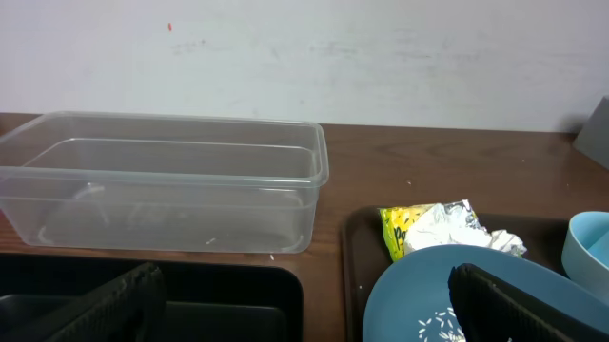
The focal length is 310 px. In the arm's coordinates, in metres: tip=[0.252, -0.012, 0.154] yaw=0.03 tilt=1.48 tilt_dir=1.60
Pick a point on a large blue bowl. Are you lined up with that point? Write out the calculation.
Large blue bowl: at (418, 284)
Going straight down, the gripper lands: below the picture
Offset right in the picture ≈ 0.104 m
Offset up in the picture ≈ 0.111 m
Picture right, in the arm's axes = (cos(yaw), sin(yaw)) = (cos(0.03), sin(0.03)) = (1.000, 0.030)
Picture up, in the arm's axes = (-sin(yaw), cos(yaw)) = (-0.030, 1.000)
Move = offset right · picture right + offset up · picture up = 0.104 · (1.000, 0.030) + 0.111 · (-0.030, 1.000) = (0.101, 0.114) m
New position = tip + move = (0.252, -0.012) + (0.101, 0.114) = (0.353, 0.102) m
Length of the move = √(0.101² + 0.114²) = 0.152 m
Lined up (within 0.02 m)? 0.152 ≥ 0.02, so no
